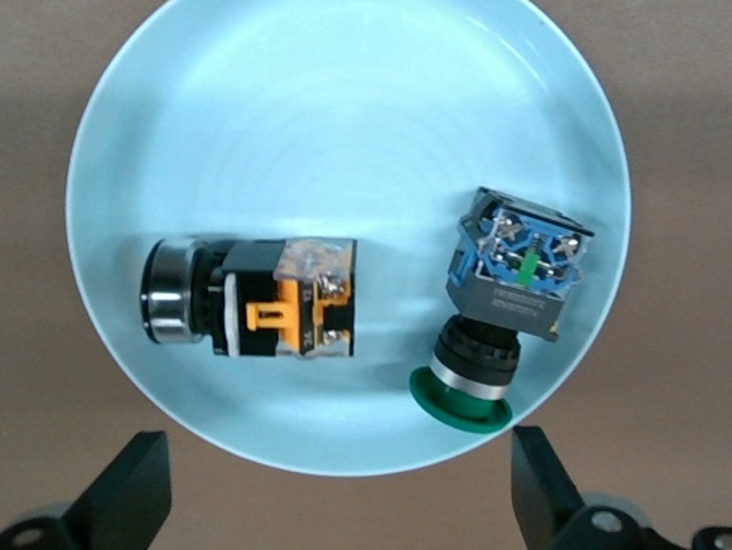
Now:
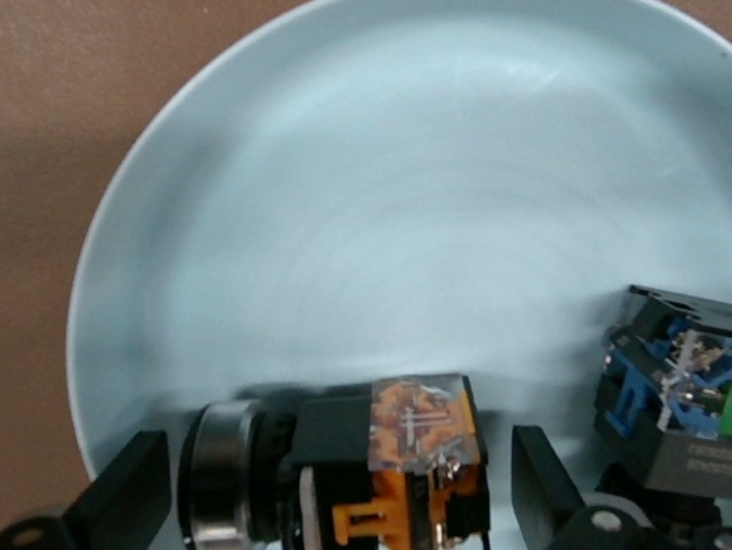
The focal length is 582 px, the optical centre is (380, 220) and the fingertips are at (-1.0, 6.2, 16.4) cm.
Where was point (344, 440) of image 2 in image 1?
[260, 262]
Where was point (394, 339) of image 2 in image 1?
[306, 209]
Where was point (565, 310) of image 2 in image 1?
[432, 201]
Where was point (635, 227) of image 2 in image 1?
[487, 144]
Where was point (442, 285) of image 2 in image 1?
[343, 172]
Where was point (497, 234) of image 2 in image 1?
[386, 139]
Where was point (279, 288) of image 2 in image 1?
[223, 163]
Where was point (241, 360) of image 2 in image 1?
[192, 214]
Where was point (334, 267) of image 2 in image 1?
[266, 150]
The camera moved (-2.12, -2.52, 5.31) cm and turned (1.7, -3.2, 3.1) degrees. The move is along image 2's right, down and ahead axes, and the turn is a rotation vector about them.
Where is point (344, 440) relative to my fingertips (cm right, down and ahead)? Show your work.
In image 1: (260, 262)
Lens distortion: small
Without the rotation = (260, 262) rotated by (-1.7, 3.2, -3.1) degrees = (296, 284)
Shift in y = 284 - 440 = -156 px
Pixels from centre = 284 - 220 = 64 px
Depth = (focal length * move down - pixels from centre * move ahead) / shift = (582 * (-2.52) - 64 * 5.31) / (-156) = (-1466.64 - 339.84) / (-156) = -1806.48 / (-156) = 11.6 cm
Right of the camera = (x - centre x) * depth / focal length = (344 - 380) * 11.6 / 582 = -0.7 cm
Down from the camera = (y - centre y) * depth / focal length = (440 - 220) * 11.6 / 582 = 4.4 cm
Offset = (right, down, depth) - fingertips = (-0.7, 4.4, 11.6) - (-1.0, 6.2, 16.4) = (0.3, -1.8, -4.8) cm
Would the fingertips close on that exact spot? no
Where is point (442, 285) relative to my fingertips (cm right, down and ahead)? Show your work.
In image 1: (343, 172)
Lens distortion: small
Without the rotation = (343, 172) rotated by (-1.7, 3.2, -3.1) degrees = (374, 191)
Shift in y = 191 - 285 = -94 px
Pixels from centre = 191 - 220 = -29 px
Depth = (focal length * move down - pixels from centre * move ahead) / shift = (582 * (-2.52) - (-29) * 5.31) / (-94) = (-1466.64 - (-153.99)) / (-94) = -1312.65 / (-94) = 14.0 cm
Right of the camera = (x - centre x) * depth / focal length = (442 - 380) * 14.0 / 582 = 1.5 cm
Down from the camera = (y - centre y) * depth / focal length = (285 - 220) * 14.0 / 582 = 1.6 cm
Offset = (right, down, depth) - fingertips = (1.5, 1.6, 14.0) - (-1.0, 6.2, 16.4) = (2.5, -4.6, -2.4) cm
Would the fingertips close on that exact spot? no
